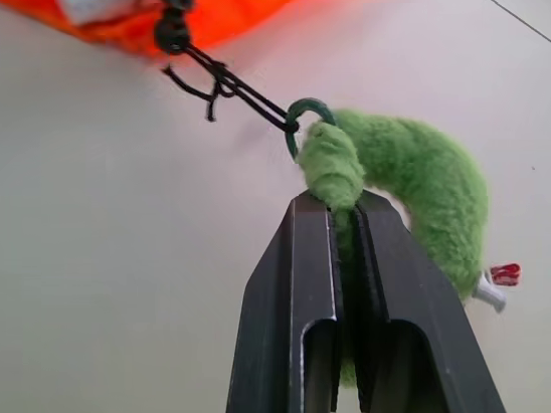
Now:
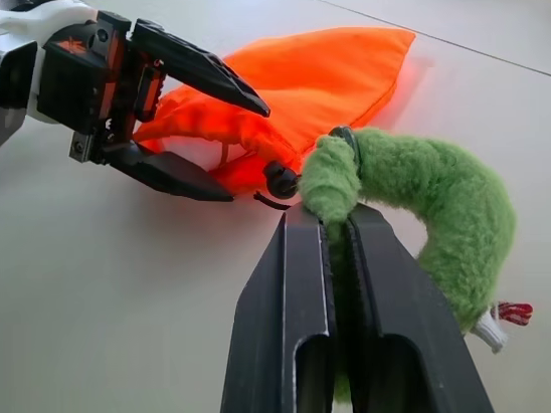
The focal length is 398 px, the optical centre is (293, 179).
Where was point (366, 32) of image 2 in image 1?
out of view
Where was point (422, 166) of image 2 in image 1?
moved
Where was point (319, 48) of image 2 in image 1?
out of view
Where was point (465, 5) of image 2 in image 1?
out of view
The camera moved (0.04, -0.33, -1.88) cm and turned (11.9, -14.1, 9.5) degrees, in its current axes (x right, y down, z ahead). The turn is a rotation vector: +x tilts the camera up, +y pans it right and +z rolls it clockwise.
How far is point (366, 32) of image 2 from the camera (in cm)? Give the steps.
Same point in image 1: out of view, so can't triangulate
Estimated depth ~ 31.3 cm
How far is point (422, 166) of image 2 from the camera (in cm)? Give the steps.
Same point in image 1: it moved, so can't triangulate
Estimated depth ~ 10.3 cm
